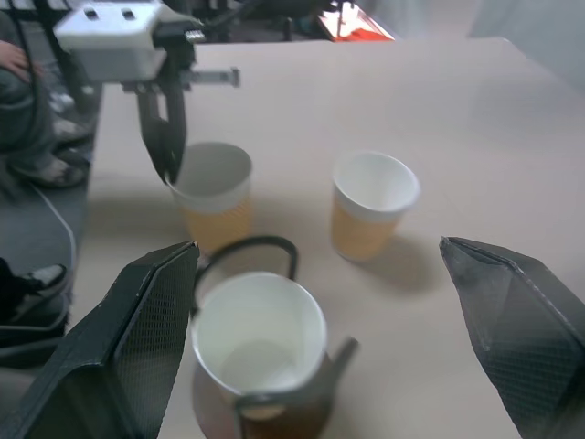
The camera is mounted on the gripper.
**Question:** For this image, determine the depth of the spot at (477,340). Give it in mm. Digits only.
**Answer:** 84

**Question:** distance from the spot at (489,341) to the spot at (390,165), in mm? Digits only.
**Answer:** 251

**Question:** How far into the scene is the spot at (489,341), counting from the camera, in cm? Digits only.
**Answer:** 7.9

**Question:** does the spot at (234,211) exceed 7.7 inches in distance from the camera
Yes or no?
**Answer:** yes

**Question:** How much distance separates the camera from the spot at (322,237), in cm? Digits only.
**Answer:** 35.6

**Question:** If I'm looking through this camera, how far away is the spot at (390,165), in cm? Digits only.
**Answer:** 31.4

